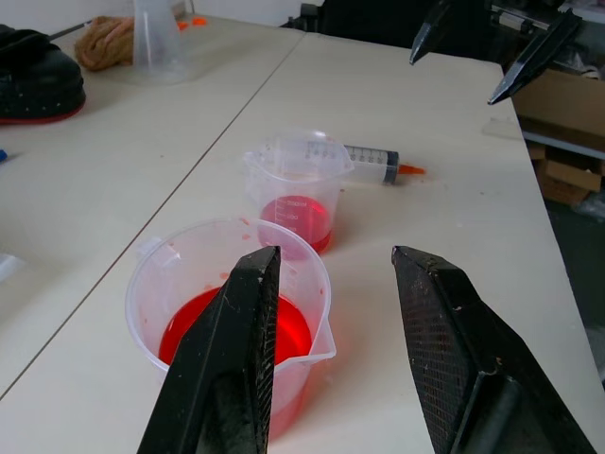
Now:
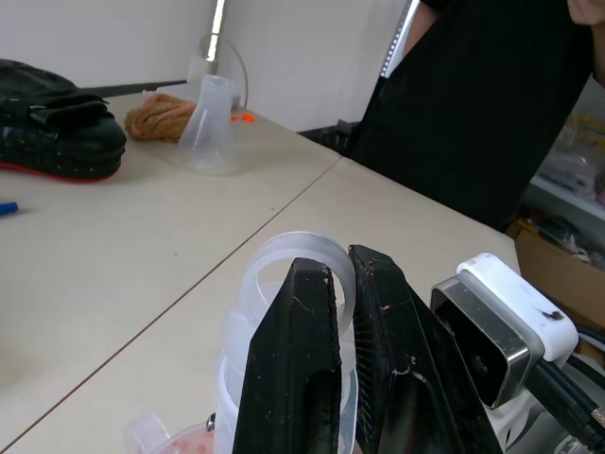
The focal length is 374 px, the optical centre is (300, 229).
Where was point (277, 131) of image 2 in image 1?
[233, 27]
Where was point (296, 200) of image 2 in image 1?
[265, 84]
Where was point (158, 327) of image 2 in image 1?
[161, 214]
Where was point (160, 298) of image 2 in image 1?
[156, 193]
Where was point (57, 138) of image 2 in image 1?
[12, 80]
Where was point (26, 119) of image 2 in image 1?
out of view
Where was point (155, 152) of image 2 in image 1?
[115, 77]
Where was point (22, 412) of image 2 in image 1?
[69, 294]
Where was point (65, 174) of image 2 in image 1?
[36, 115]
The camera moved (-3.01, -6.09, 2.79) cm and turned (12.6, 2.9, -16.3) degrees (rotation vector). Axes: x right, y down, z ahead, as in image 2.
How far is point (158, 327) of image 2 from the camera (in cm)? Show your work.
Match in image 1: (161, 214)
Lens distortion: small
Corrected for the turn = (161, 214) rotated by (-12.6, -2.9, 16.3) degrees = (137, 254)
Shift in y = 254 - 327 = -73 px
Pixels from centre = 254 - 229 = 25 px
Depth = (focal length * move down - pixels from centre * move ahead) / shift = (374 * (-6.09) - 25 * 2.79) / (-73) = (-2277.66 - 69.75) / (-73) = -2347.41 / (-73) = 32.2 cm
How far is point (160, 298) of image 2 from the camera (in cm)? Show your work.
Match in image 1: (156, 193)
Lens distortion: small
Corrected for the turn = (156, 193) rotated by (-12.6, -2.9, 16.3) degrees = (140, 232)
Shift in y = 232 - 298 = -66 px
Pixels from centre = 232 - 229 = 3 px
Depth = (focal length * move down - pixels from centre * move ahead) / shift = (374 * (-6.09) - 3 * 2.79) / (-66) = (-2277.66 - 8.37) / (-66) = -2286.03 / (-66) = 34.6 cm
